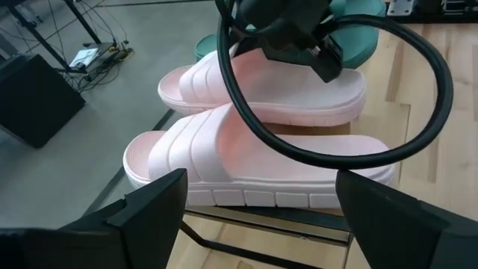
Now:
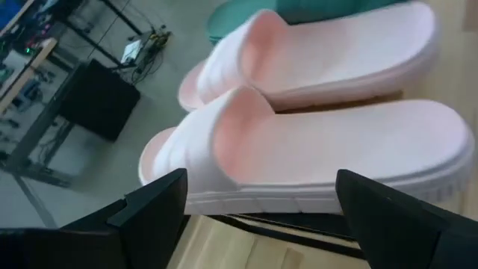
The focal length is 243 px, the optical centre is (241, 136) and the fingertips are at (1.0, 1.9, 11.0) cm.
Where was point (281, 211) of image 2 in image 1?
[259, 204]
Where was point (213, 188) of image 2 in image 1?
[209, 179]
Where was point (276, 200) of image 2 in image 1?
[260, 193]
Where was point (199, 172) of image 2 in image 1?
[200, 165]
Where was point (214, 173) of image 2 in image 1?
[215, 166]
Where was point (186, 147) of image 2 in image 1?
[190, 143]
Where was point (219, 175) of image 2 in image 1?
[219, 168]
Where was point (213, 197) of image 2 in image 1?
[207, 187]
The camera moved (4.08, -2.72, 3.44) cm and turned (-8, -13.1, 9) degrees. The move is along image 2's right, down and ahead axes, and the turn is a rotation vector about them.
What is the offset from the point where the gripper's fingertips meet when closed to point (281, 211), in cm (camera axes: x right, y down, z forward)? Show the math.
Same point in image 1: (259, 204)
Lens distortion: small
Without the rotation = (259, 204) rotated by (8, 13.1, -9) degrees = (324, 163)
Parallax in y = 163 - 211 = -48 px
Pixels from centre = 163 - 136 = 27 px
Depth = (focal length · move down - pixels from centre · move ahead) / parallax = (243 · (-2.72) - 27 · 3.44) / (-48) = (-660.96 - 92.88) / (-48) = -753.84 / (-48) = 15.7 cm
Right of the camera = (x - centre x) · depth / focal length = (281 - 241) · 15.7 / 243 = 2.6 cm
Down from the camera = (y - centre y) · depth / focal length = (211 - 136) · 15.7 / 243 = 4.8 cm
Offset = (right, down, depth) - fingertips = (2.6, 4.8, 15.7) - (1.0, 1.9, 11.0) = (1.6, 2.9, 4.7) cm
Between the fingers? no
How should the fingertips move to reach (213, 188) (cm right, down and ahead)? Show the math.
Same point in image 1: (209, 179)
Lens distortion: small
Without the rotation = (209, 179) rotated by (8, 13.1, -9) degrees = (269, 145)
Parallax in x = 269 - 213 = 56 px
Pixels from centre = 269 - 241 = 28 px
Depth = (focal length · move right - pixels from centre · move ahead) / parallax = (243 · 4.08 - 28 · 3.44) / 56 = (991.44 - 96.32) / 56 = 895.12 / 56 = 16.0 cm
Right of the camera = (x - centre x) · depth / focal length = (213 - 241) · 16.0 / 243 = -1.8 cm
Down from the camera = (y - centre y) · depth / focal length = (188 - 136) · 16.0 / 243 = 3.4 cm
Offset = (right, down, depth) - fingertips = (-1.8, 3.4, 16.0) - (1.0, 1.9, 11.0) = (-2.8, 1.5, 5.0) cm
Between the fingers? no
